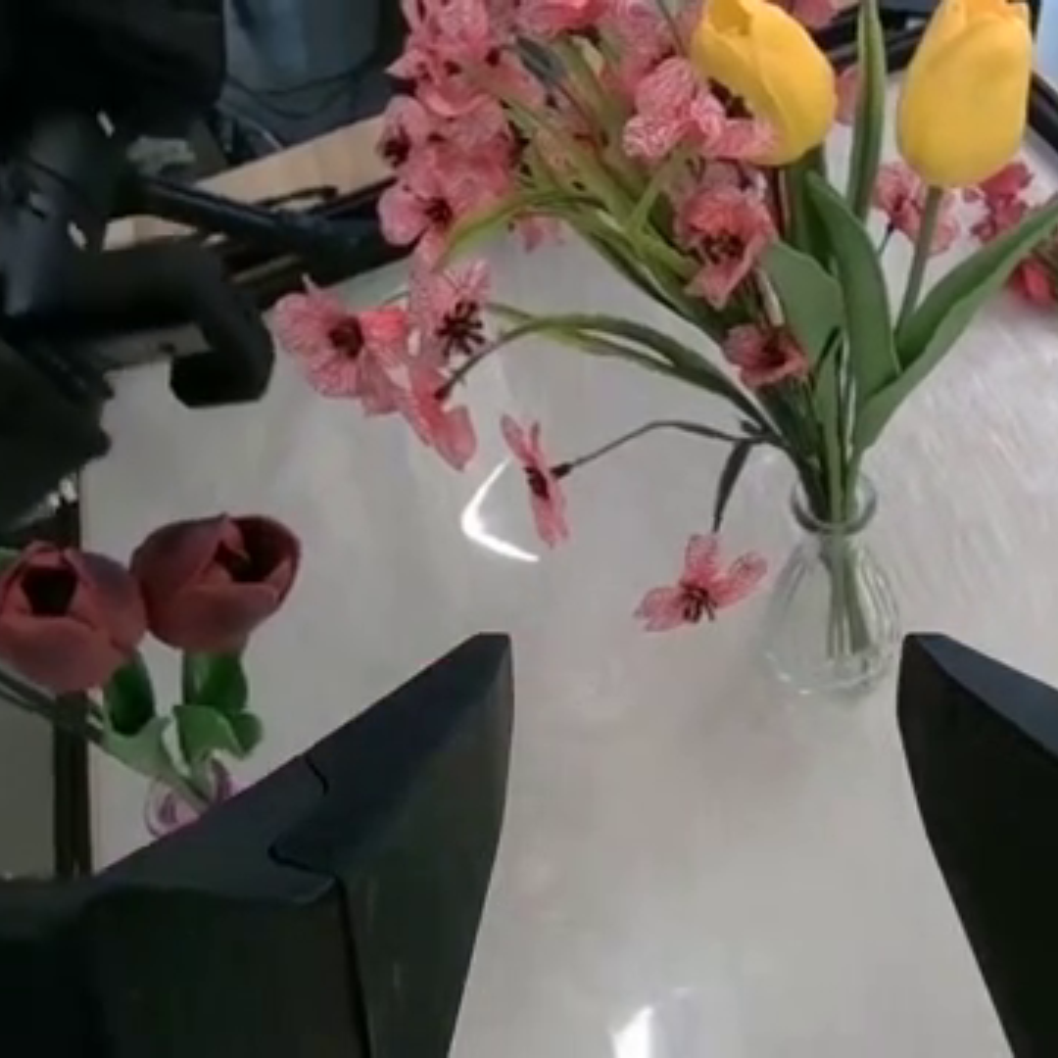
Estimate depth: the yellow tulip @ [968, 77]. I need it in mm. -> 237 millimetres
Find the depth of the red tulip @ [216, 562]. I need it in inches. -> 9.1 inches
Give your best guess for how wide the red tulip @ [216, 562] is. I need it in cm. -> 3.4 centimetres
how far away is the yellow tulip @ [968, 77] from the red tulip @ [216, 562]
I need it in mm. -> 219 millimetres
